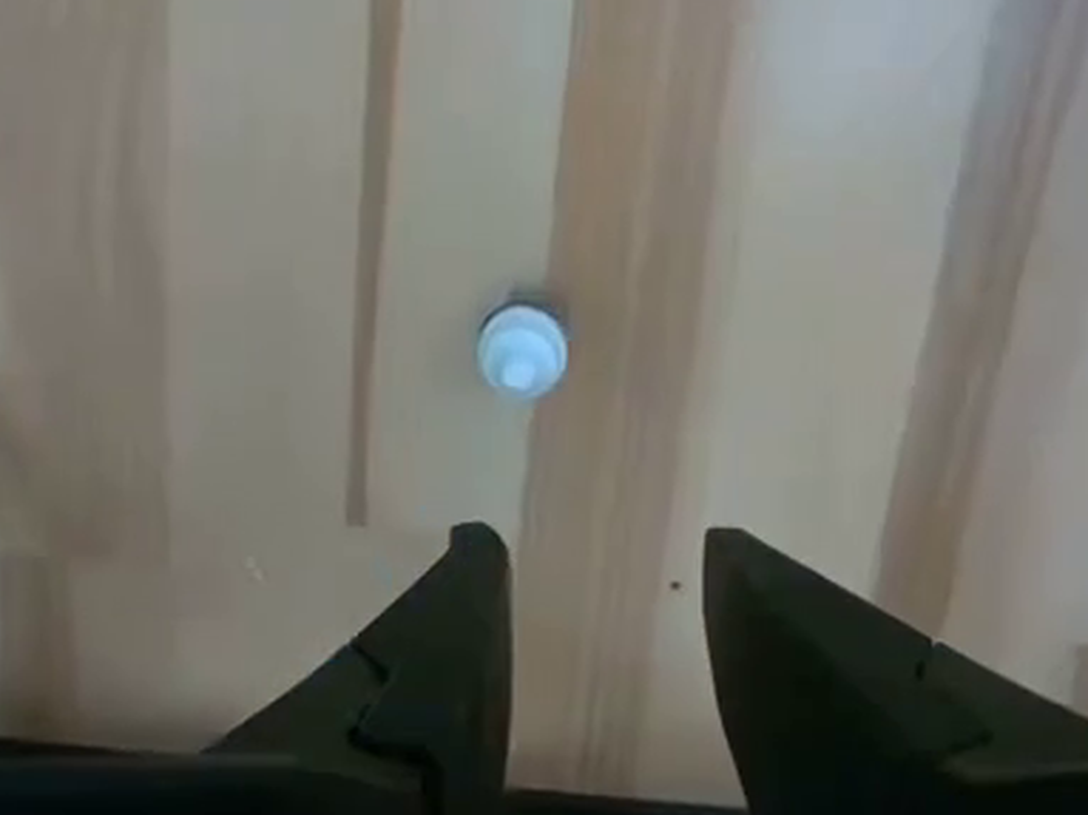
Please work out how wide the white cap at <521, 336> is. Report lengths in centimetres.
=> 2cm
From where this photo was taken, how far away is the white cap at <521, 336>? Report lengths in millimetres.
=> 184mm
